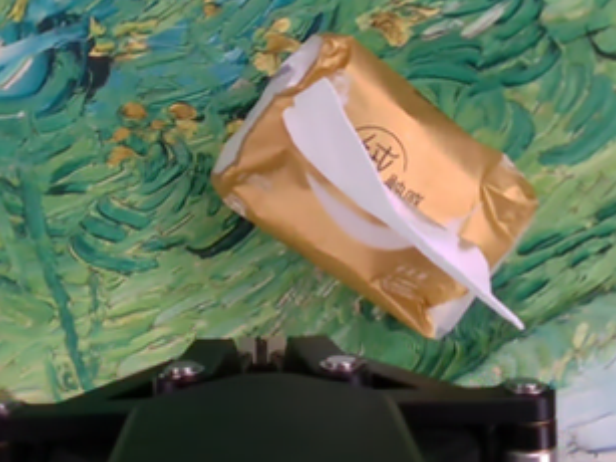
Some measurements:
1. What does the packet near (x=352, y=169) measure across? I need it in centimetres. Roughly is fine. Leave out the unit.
9
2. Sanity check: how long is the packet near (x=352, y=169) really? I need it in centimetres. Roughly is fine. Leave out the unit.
13
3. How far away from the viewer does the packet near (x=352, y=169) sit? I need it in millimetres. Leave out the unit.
360
